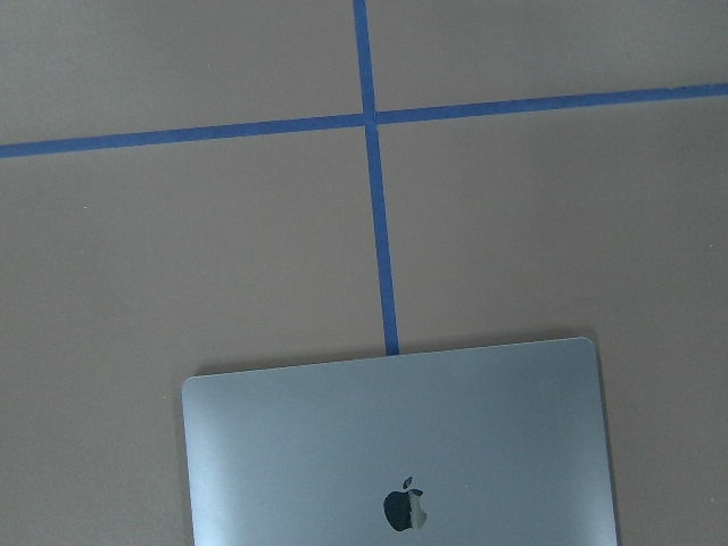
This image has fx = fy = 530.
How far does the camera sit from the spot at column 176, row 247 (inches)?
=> 15.9 in
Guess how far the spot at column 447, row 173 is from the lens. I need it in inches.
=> 16.1 in
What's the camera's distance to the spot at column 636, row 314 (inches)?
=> 16.1 in
